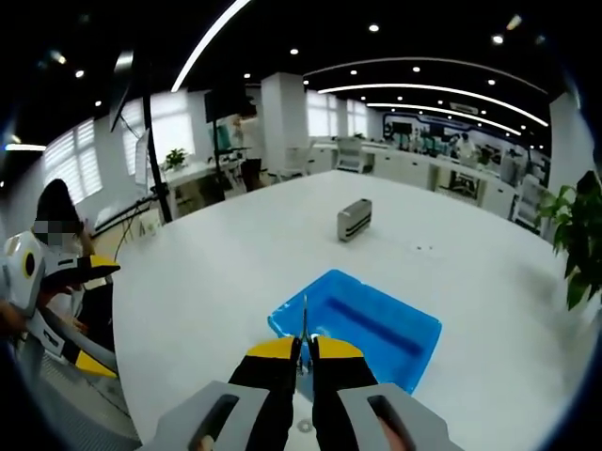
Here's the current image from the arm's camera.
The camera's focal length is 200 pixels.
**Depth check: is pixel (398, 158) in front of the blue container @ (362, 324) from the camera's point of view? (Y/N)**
N

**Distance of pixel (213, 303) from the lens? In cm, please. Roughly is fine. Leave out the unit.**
29

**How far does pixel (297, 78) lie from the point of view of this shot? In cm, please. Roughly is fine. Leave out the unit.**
331

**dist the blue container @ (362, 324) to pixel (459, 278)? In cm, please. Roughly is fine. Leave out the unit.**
23

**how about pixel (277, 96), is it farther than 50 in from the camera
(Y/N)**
Y

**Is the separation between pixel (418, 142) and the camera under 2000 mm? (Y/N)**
N

